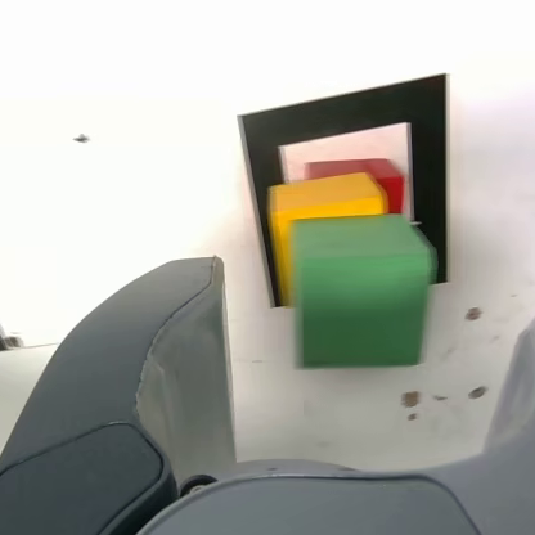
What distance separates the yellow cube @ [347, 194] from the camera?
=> 18.7cm
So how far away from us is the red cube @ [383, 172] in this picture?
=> 22.3cm
